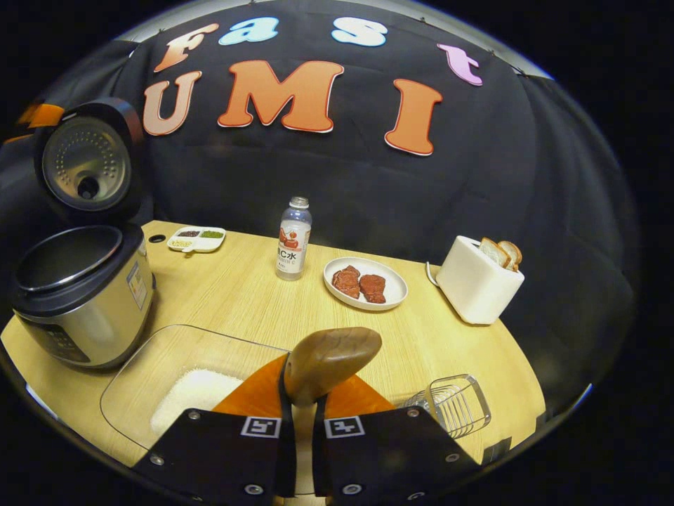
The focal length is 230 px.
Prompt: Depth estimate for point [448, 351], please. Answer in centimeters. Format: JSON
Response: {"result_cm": 36}

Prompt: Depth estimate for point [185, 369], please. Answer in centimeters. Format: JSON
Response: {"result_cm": 20}

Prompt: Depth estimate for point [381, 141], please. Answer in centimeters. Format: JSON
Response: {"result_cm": 61}

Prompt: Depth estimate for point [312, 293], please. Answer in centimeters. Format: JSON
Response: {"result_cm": 47}

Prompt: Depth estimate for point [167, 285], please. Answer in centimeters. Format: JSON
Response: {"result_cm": 37}

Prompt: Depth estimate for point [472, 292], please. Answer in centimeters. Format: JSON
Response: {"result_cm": 44}

